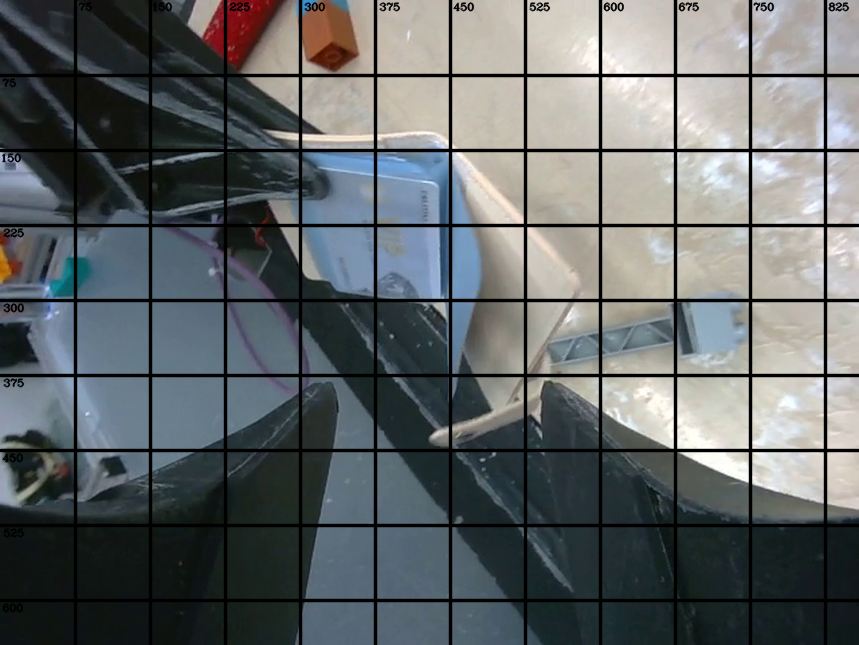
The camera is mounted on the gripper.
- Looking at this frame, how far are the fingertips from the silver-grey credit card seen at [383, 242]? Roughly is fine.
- 10 cm
